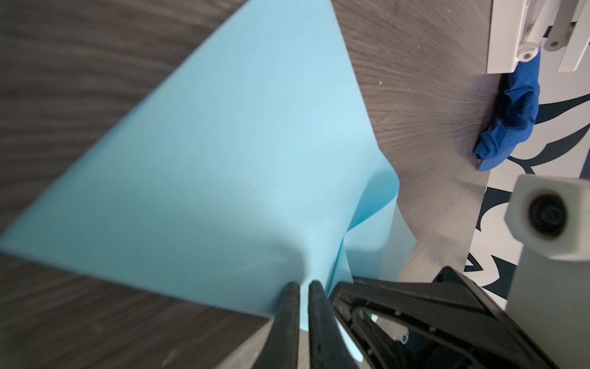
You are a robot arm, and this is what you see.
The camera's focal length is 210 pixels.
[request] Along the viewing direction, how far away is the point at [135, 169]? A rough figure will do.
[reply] 49 millimeters.
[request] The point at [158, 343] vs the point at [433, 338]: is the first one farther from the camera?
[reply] No.
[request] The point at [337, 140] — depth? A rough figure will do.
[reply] 93 millimeters.
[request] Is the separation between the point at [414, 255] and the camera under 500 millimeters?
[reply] Yes.
